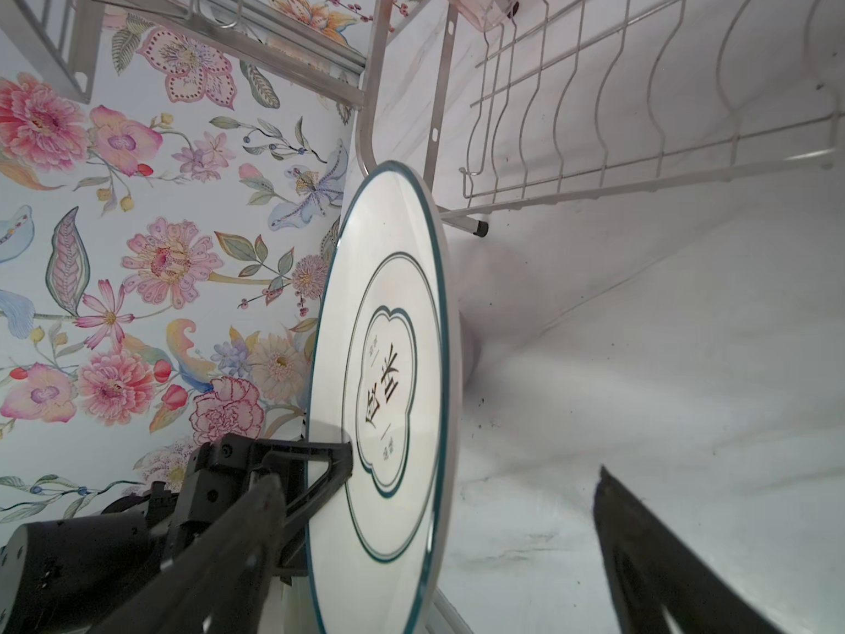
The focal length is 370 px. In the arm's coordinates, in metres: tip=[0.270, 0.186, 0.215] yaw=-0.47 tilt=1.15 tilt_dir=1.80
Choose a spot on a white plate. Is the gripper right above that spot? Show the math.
White plate: pixel (387, 387)
Spot straight below the gripper: (438, 495)
Error right in the image ~ -0.075 m
Error up in the image ~ 0.029 m
Image right, in the arm's axes = (cos(yaw), sin(yaw)) = (cos(-0.47), sin(-0.47)) = (0.892, -0.453)
Image up, in the arm's axes = (-sin(yaw), cos(yaw)) = (0.453, 0.892)
Move = error right * image right + error up * image up = -0.075 * (0.892, -0.453) + 0.029 * (0.453, 0.892) = (-0.054, 0.060) m
Target = tip + move = (0.270, 0.186) + (-0.054, 0.060) = (0.216, 0.246) m
Length of the move = sqrt((-0.054)**2 + 0.060**2) = 0.081 m
Lined up (within 0.02 m)? 0.081 >= 0.02, so no
